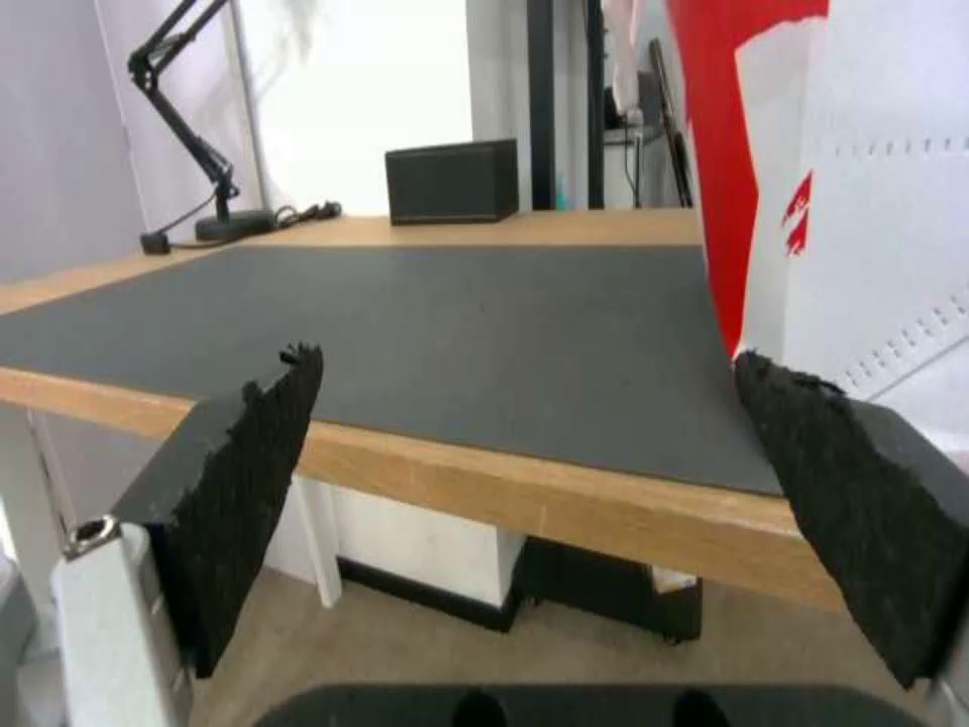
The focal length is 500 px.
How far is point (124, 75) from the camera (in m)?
1.195
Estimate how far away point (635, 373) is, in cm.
32.2
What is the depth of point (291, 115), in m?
1.078
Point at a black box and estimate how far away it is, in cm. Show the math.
Pixel: (452, 184)
Opposite edges: (388, 190), (517, 179)
Apparent size = √((517 − 388)² + (190 − 179)²) = 129 px
True size ≈ 22.4 cm
Distance from the camera = focal length × true size ÷ apparent size = 500 × 22.4 ÷ 129 = 86.8 cm
